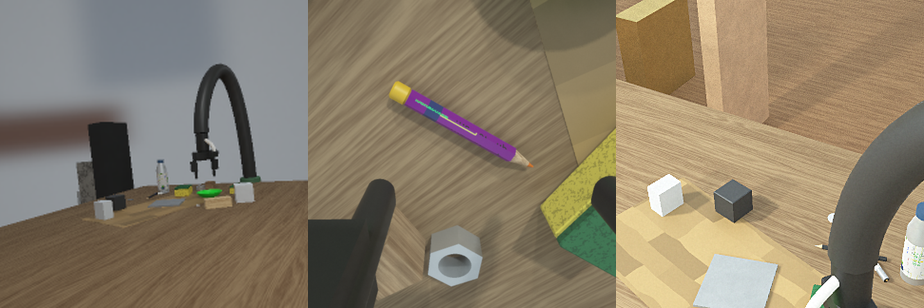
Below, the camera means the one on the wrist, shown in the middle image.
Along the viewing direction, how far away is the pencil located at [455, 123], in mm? ~140 millimetres
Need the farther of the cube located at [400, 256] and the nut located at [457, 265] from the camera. the nut
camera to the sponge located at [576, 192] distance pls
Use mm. ~154 millimetres
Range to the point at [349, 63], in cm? ~13.3 centimetres
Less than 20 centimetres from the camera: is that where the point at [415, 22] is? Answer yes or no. yes
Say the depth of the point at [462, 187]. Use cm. ~16.7 centimetres
